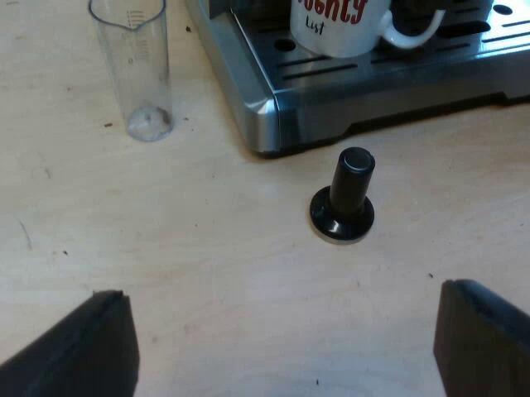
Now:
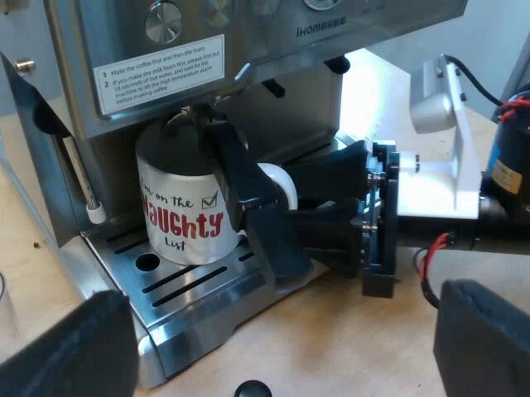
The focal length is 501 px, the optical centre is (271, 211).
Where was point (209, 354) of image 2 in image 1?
[321, 147]
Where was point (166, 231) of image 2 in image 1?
[309, 8]
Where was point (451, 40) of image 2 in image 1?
out of view
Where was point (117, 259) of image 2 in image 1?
[258, 37]
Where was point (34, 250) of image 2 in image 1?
[186, 32]
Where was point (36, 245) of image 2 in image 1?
[188, 29]
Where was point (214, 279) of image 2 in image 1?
[341, 72]
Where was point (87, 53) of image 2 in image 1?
out of view
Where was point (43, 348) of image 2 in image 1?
on the gripper
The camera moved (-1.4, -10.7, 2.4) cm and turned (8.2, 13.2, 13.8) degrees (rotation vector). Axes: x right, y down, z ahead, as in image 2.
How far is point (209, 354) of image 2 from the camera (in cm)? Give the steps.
Match in image 1: (321, 147)
Lens distortion: small
Corrected for the turn = (321, 147) rotated by (-8.2, -13.2, -13.8) degrees = (198, 222)
Disparity in y = 222 − 354 = -132 px
Pixels from centre = 222 − 211 = 11 px
Depth = (focal length × move down − pixels from centre × move ahead) / disparity = (501 × (-10.7) − 11 × 2.4) / (-132) = (-5360.7 − 26.4) / (-132) = -5387.1 / (-132) = 40.8 cm
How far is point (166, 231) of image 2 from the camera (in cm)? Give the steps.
Match in image 1: (309, 8)
Lens distortion: small
Corrected for the turn = (309, 8) rotated by (-8.2, -13.2, -13.8) degrees = (155, 95)
Disparity in y = 95 − 231 = -136 px
Pixels from centre = 95 − 211 = -116 px
Depth = (focal length × move down − pixels from centre × move ahead) / disparity = (501 × (-10.7) − (-116) × 2.4) / (-136) = (-5360.7 − (-278.4)) / (-136) = -5082.3 / (-136) = 37.4 cm
